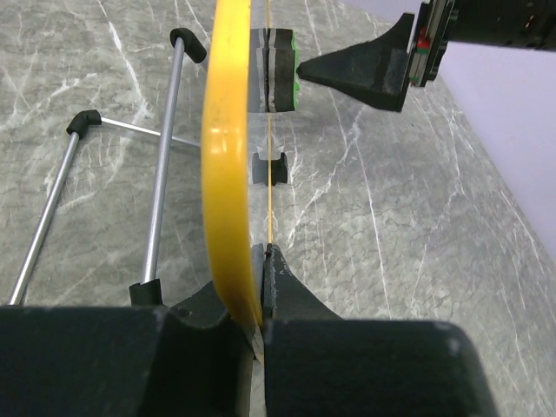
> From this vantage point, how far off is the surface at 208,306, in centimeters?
about 8.0 cm
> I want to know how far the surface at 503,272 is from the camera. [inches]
about 18.8 in
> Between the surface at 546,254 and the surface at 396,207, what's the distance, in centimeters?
about 38.0 cm
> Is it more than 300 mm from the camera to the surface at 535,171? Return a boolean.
true
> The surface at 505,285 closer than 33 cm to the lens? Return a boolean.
false
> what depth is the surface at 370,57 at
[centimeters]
about 26.3 cm
